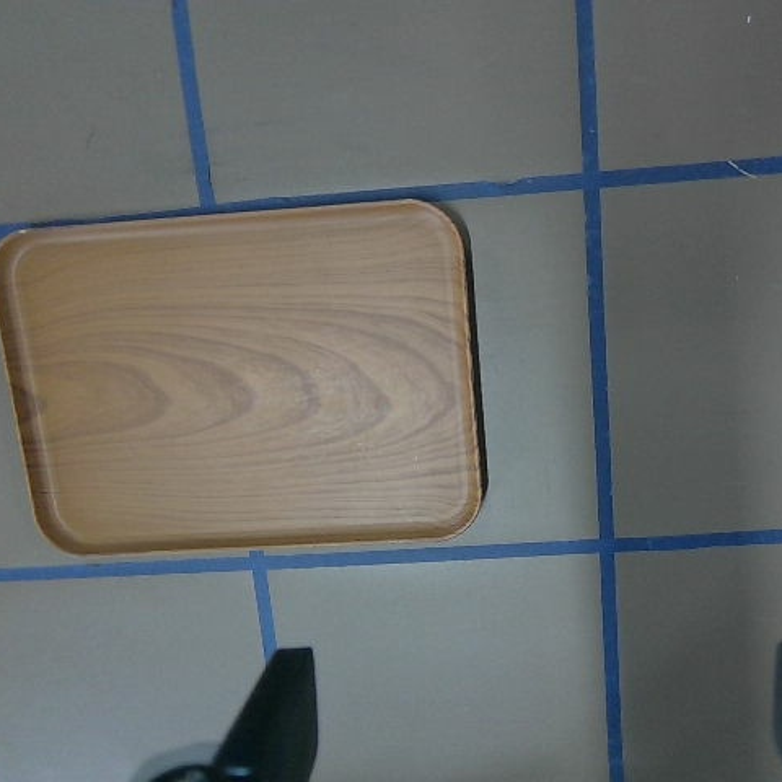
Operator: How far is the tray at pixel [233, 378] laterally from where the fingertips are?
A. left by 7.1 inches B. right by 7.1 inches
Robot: A. left by 7.1 inches
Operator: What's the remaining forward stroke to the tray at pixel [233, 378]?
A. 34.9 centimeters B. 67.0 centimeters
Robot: A. 34.9 centimeters
